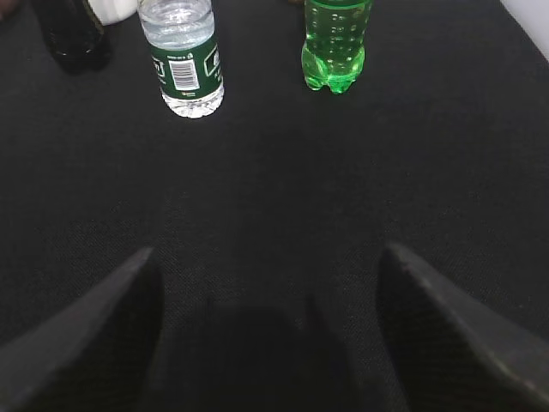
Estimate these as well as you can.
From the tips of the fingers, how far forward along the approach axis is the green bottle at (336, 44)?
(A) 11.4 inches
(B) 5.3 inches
(A)
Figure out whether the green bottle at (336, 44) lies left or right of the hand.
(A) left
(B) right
(B)
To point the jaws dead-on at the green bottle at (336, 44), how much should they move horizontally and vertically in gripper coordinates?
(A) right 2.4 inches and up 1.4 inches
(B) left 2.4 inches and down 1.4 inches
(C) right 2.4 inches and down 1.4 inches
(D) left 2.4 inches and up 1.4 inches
(A)
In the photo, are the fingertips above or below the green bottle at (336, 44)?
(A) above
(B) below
(B)
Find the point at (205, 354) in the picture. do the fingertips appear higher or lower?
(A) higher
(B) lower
(A)
